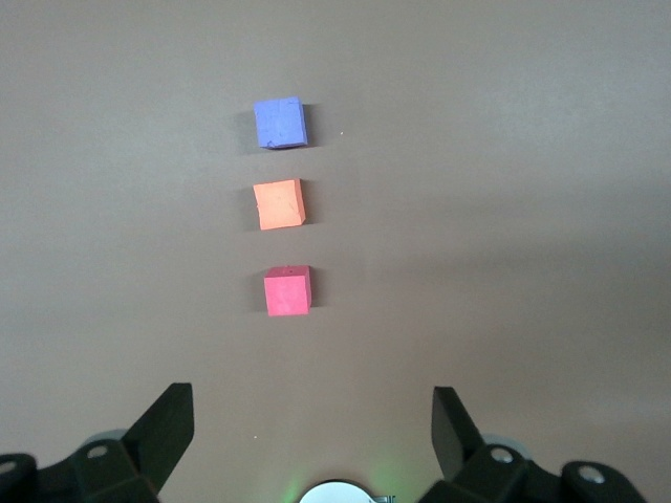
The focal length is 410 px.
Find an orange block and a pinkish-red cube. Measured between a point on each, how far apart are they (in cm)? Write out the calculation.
Orange block: at (280, 206), depth ≈ 56.2 cm
Pinkish-red cube: at (287, 283), depth ≈ 59.1 cm
Offset across the image ≈ 10.8 cm
Depth offset = 59.1 - 56.2 = 2.9 cm
Total distance = sqrt(offset across the image^2 + depth offset^2) = sqrt(10.8^2 + 2.9^2) = 11.2 cm
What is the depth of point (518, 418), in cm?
69.3
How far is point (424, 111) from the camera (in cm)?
59.0
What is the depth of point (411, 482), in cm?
72.5
